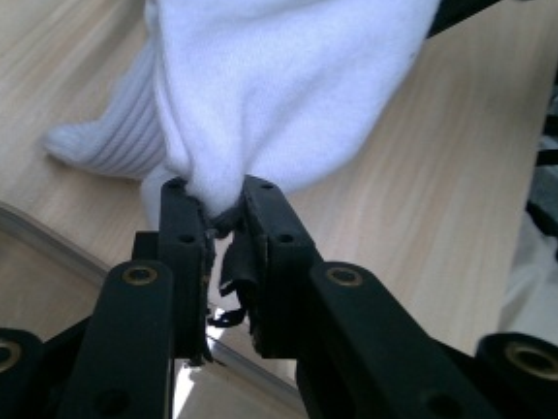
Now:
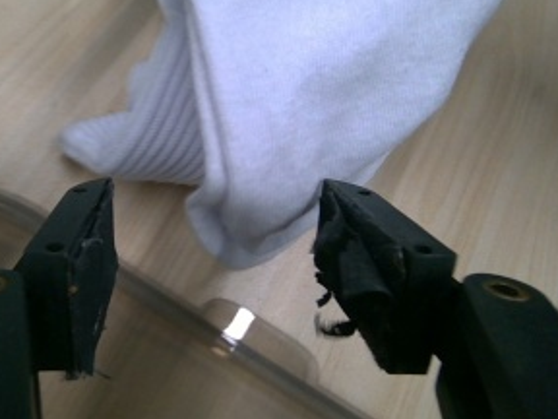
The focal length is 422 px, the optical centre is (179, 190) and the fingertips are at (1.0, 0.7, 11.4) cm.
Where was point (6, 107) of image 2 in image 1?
out of view
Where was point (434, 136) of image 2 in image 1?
[396, 145]
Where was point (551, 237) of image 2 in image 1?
[500, 236]
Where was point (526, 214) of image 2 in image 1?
[478, 215]
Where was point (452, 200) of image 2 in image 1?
[411, 204]
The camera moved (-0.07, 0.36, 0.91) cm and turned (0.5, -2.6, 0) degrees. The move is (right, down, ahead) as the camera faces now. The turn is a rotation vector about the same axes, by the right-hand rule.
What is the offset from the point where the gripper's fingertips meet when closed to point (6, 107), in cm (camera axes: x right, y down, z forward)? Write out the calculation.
Match in image 1: out of view, so can't triangulate
Estimated depth: about 14.3 cm
Right of the camera = (x - centre x) * depth / focal length = (6 - 179) * 14.3 / 422 = -5.9 cm
Down from the camera = (y - centre y) * depth / focal length = (107 - 190) * 14.3 / 422 = -2.8 cm
Offset = (right, down, depth) - fingertips = (-5.9, -2.8, 14.3) - (1.0, 0.7, 11.4) = (-6.9, -3.5, 2.9) cm
Would closing now pinch that exact spot? no
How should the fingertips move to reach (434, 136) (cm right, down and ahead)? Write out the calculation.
Match in image 1: (396, 145)
Lens distortion: small, but there's too little parallax to triangulate reliably
Estimated depth: about 17.9 cm
Right of the camera = (x - centre x) * depth / focal length = (434 - 179) * 17.9 / 422 = 10.8 cm
Down from the camera = (y - centre y) * depth / focal length = (136 - 190) * 17.9 / 422 = -2.3 cm
Offset = (right, down, depth) - fingertips = (10.8, -2.3, 17.9) - (1.0, 0.7, 11.4) = (9.8, -3.0, 6.5) cm
Would closing now pinch that exact spot? no
